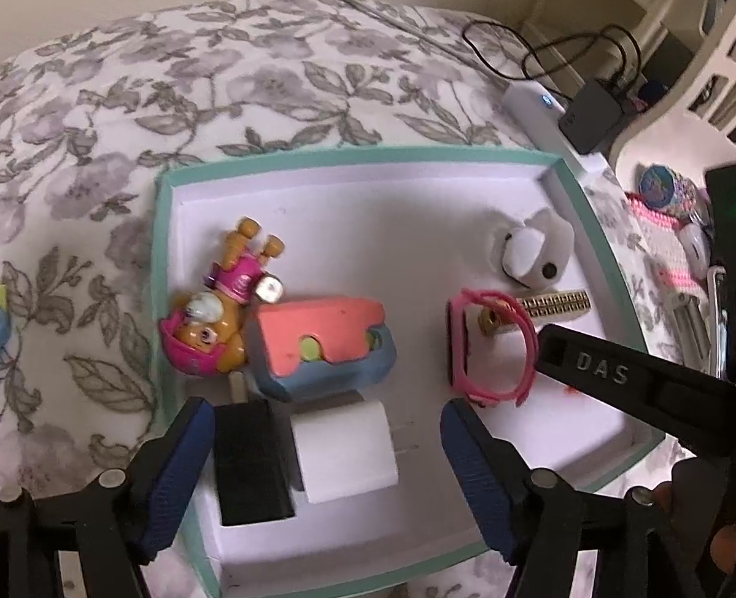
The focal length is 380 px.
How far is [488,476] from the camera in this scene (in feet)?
0.266

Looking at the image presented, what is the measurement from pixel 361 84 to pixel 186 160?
16.2cm

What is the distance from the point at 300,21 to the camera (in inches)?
12.62

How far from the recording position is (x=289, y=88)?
0.887ft

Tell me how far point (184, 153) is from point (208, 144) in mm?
18

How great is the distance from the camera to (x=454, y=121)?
11.61 inches

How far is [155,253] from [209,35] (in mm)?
280

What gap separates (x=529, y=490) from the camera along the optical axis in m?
0.073

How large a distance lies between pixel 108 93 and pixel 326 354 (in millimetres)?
307

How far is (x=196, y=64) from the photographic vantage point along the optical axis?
0.268 meters

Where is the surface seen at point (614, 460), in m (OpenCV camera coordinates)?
(0.176, 0.110, 0.205)

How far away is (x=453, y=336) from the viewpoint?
7.53 inches

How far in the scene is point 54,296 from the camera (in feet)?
0.566

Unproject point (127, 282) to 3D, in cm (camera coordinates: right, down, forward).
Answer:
(-13.9, -1.0, 18.8)

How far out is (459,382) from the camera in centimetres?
19.0

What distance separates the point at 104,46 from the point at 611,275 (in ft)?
1.741

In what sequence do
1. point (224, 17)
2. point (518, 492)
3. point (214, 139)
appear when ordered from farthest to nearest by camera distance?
point (224, 17) → point (214, 139) → point (518, 492)

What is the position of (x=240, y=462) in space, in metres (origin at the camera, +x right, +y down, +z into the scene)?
(-0.049, 0.064, 0.131)

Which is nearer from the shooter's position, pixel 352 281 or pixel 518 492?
pixel 518 492

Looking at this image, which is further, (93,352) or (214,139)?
(214,139)

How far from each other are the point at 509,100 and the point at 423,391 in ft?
0.953

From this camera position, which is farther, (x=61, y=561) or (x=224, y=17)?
(x=224, y=17)

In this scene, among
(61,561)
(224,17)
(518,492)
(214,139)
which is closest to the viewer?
(518,492)
